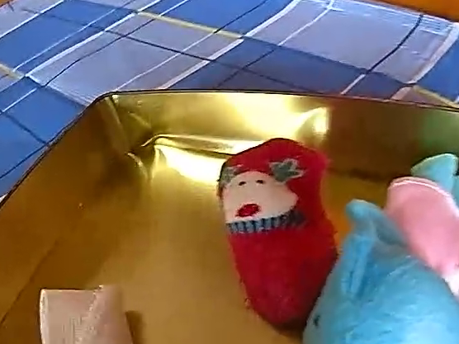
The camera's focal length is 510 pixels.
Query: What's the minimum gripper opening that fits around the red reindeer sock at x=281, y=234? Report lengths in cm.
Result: 4.9 centimetres
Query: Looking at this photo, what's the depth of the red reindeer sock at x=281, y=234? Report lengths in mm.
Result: 230 millimetres
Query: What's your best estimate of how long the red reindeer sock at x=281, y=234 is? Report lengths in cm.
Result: 9.3 centimetres
